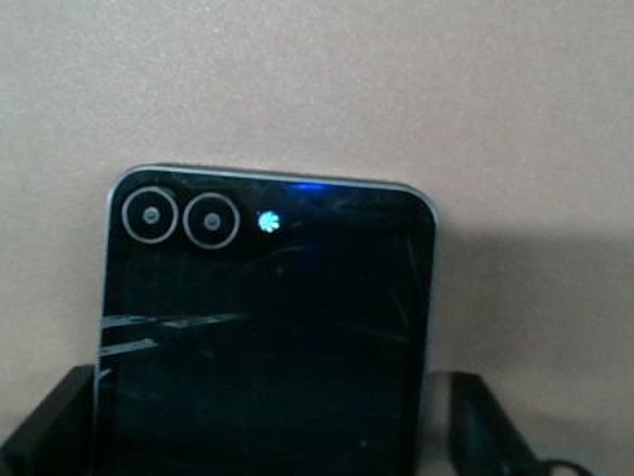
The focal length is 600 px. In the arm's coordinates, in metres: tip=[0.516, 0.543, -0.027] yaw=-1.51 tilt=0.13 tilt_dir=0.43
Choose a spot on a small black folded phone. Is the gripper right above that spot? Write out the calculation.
Small black folded phone: pixel (263, 337)
Spot straight below the gripper: (283, 385)
Offset right in the picture ≈ -0.001 m
Offset up in the picture ≈ 0.022 m
Picture right, in the arm's axes = (cos(yaw), sin(yaw)) = (cos(-1.51), sin(-1.51)) = (0.061, -0.998)
Picture up, in the arm's axes = (-sin(yaw), cos(yaw)) = (0.998, 0.061)
Move = offset right × picture right + offset up × picture up = -0.001 × (0.061, -0.998) + 0.022 × (0.998, 0.061) = (0.022, 0.002) m
Target = tip + move = (0.516, 0.543) + (0.022, 0.002) = (0.538, 0.545) m
Distance to move = √(0.022² + 0.002²) = 0.022 m
Lined up (within 0.02 m)? 0.022 ≥ 0.02, so no
